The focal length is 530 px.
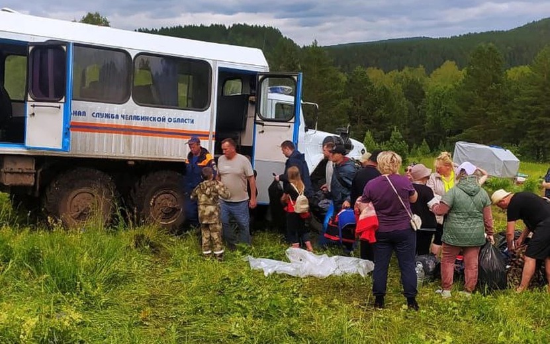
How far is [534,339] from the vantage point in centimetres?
459

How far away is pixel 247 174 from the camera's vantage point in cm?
718

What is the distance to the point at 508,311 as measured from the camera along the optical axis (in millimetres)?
5156

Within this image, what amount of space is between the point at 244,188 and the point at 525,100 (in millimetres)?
48284

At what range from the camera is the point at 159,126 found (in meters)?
8.05

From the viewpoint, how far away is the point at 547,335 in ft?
15.5

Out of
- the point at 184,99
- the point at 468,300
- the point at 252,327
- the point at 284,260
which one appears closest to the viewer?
the point at 252,327

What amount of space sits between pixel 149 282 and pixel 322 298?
187 cm

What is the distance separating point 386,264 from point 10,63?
627 centimetres

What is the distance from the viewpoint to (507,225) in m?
6.01

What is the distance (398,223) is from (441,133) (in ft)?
232

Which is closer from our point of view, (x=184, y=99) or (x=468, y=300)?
(x=468, y=300)

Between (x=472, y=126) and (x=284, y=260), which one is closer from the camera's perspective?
(x=284, y=260)

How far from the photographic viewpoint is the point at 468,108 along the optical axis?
174 ft

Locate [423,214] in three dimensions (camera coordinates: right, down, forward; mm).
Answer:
(1794, 514, 6445)

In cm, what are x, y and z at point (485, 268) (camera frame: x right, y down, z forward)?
(231, 105, 586)

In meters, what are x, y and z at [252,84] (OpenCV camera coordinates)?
(-0.38, -1.49, 9.12)

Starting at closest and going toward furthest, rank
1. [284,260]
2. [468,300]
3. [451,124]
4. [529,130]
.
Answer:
1. [468,300]
2. [284,260]
3. [529,130]
4. [451,124]

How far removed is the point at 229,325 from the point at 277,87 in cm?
613

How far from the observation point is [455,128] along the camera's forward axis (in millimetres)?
57906

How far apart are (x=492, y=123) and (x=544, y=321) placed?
5076 cm

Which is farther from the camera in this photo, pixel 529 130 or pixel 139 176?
pixel 529 130

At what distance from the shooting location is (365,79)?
5228cm
